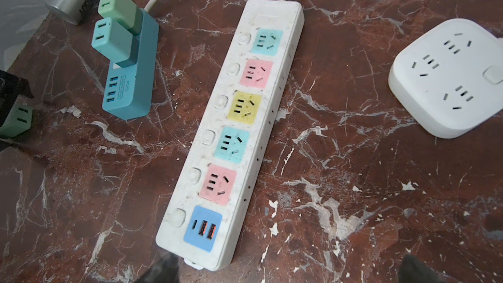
1. Say whether the shorter teal-blue block strip near (130, 69) is left of the gripper.
Yes
2. How far left or right of the fingertips is the rounded white square socket hub?
170 mm to the right
3. Give the distance from the end effector fingertips to the long white plastic power strip near (229, 132).
184 mm
